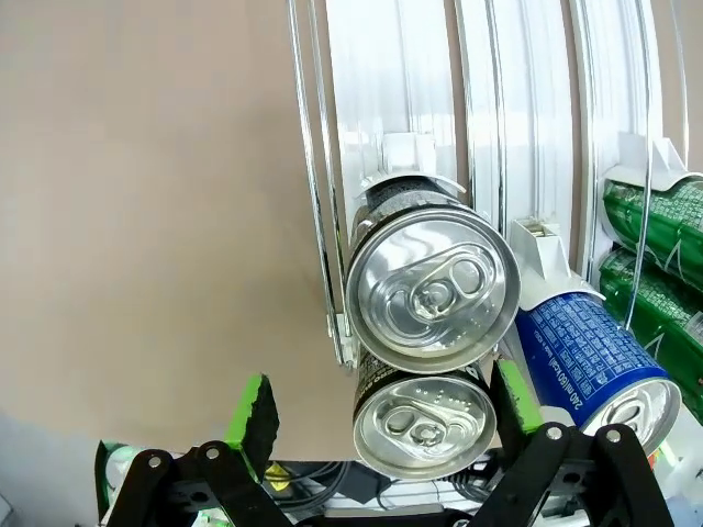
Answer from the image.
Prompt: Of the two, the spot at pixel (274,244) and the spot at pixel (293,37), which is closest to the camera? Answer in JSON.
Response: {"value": "spot at pixel (293,37)"}

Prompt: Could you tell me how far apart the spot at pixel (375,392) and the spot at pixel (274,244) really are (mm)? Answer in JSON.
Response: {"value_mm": 142}

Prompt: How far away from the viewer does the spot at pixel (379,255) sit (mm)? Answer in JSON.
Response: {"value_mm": 111}

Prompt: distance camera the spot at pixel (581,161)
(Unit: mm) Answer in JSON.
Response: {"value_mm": 213}

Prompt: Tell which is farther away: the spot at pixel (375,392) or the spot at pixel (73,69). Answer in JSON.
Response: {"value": "spot at pixel (73,69)"}

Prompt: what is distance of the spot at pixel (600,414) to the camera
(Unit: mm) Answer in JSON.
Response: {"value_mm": 113}

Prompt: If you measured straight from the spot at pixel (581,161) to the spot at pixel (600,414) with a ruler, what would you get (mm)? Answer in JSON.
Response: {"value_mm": 166}

